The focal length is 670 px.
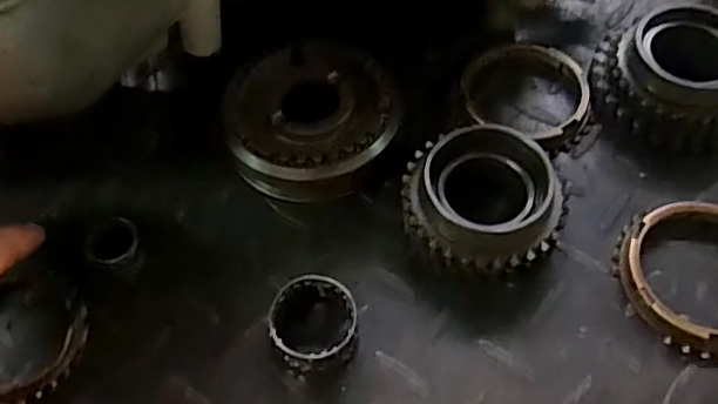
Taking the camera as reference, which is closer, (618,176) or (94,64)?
(94,64)

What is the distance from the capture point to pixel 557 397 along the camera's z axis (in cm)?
24.7

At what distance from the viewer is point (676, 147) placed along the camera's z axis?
0.965ft

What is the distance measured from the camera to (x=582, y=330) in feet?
0.855

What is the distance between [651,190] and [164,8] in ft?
0.725

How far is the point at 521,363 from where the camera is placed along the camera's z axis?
0.834 feet

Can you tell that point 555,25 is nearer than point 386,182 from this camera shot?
No

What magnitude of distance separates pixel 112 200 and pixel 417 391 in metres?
0.156

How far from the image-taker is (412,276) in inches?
10.77

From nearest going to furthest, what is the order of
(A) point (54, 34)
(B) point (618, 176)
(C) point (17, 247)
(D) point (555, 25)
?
(A) point (54, 34) → (C) point (17, 247) → (B) point (618, 176) → (D) point (555, 25)

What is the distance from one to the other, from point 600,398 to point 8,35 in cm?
23.3

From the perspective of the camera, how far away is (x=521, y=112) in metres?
0.316

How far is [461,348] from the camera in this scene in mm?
258

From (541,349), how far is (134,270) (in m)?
0.167

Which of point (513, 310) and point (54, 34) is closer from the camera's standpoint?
point (54, 34)

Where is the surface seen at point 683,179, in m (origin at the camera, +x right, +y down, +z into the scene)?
(0.144, -0.010, 0.295)

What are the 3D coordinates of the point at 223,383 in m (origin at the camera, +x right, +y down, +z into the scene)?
(-0.052, 0.069, 0.254)

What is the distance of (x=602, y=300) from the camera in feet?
0.875

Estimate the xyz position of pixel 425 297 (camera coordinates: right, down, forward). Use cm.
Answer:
(2.7, 3.9, 26.9)

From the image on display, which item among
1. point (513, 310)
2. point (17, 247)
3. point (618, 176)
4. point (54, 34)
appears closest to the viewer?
point (54, 34)

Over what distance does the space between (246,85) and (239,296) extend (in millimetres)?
97

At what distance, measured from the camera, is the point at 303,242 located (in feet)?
0.926

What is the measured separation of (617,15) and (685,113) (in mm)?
82
